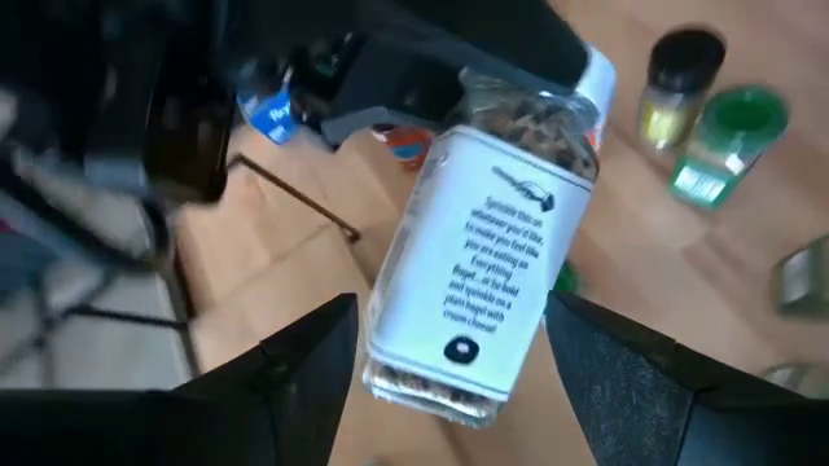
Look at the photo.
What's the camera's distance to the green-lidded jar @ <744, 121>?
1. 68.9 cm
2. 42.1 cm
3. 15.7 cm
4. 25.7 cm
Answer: 4. 25.7 cm
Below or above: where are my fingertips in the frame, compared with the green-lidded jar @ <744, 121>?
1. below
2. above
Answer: 1. below
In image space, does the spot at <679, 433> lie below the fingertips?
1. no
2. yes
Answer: 2. yes
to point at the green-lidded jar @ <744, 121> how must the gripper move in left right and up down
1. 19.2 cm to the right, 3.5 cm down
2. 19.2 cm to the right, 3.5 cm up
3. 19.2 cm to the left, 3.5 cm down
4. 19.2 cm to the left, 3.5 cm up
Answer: 2. 19.2 cm to the right, 3.5 cm up
